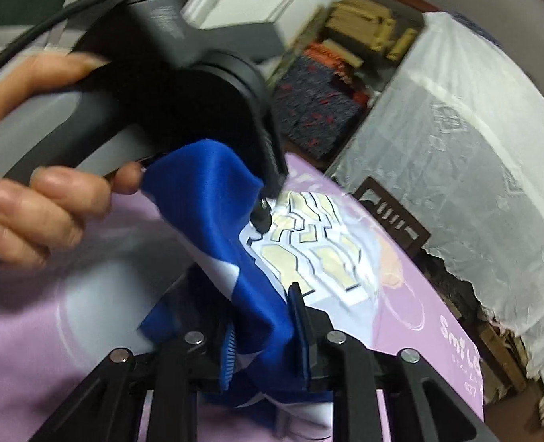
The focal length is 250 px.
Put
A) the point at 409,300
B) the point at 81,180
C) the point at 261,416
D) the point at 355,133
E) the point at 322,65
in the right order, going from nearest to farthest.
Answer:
the point at 81,180
the point at 261,416
the point at 409,300
the point at 355,133
the point at 322,65

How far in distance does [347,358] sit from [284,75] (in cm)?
160.8

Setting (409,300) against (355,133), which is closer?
(409,300)

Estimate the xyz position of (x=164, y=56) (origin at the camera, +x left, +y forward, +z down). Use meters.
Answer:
(0.038, 0.069, -0.061)

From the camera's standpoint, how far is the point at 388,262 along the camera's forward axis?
1.690 ft

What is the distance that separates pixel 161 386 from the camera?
50mm

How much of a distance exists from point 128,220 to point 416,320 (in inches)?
20.22

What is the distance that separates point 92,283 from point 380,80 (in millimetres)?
1742

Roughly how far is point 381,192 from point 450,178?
1.298 ft

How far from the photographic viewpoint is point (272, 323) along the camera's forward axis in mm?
83

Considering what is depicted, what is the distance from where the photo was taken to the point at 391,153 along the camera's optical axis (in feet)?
3.233

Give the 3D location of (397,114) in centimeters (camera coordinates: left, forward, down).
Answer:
(-57.1, 93.7, -48.9)

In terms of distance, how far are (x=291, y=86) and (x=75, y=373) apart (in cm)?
157.7

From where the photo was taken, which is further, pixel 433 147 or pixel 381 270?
pixel 433 147

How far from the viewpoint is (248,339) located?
89 millimetres

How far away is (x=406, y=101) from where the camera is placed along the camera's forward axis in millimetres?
902

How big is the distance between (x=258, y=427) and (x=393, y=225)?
972 mm

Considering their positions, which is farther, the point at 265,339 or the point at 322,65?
the point at 322,65

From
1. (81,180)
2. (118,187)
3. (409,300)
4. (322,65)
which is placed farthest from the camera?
(322,65)

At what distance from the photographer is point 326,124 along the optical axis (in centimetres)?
128.9

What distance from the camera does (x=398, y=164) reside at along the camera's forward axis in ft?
3.203

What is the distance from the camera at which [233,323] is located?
90 mm

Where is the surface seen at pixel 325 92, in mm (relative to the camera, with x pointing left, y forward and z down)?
(-315, 1258, -748)
